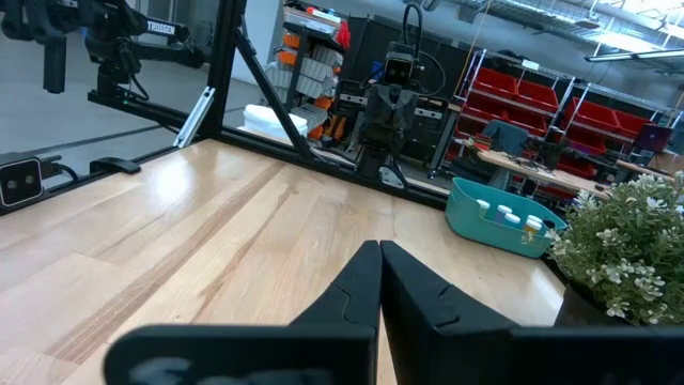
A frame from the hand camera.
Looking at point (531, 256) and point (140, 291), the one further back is point (531, 256).
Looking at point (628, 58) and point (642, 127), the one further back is point (628, 58).
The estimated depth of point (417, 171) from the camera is 4.25 metres.
